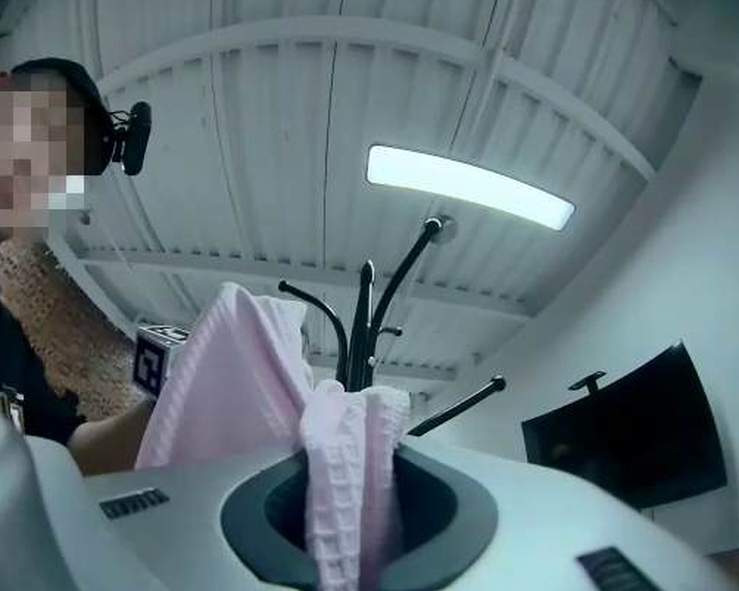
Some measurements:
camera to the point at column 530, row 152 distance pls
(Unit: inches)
Approx. 44.2 in.

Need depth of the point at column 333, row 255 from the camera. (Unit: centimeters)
Approx. 191.0 cm.

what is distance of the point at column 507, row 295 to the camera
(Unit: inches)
Approx. 81.3 in.

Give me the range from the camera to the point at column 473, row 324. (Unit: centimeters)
Approx. 246.2 cm.

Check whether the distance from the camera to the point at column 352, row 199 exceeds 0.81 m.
Yes.

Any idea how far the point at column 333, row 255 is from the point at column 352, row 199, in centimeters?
Approx. 54.2 cm.

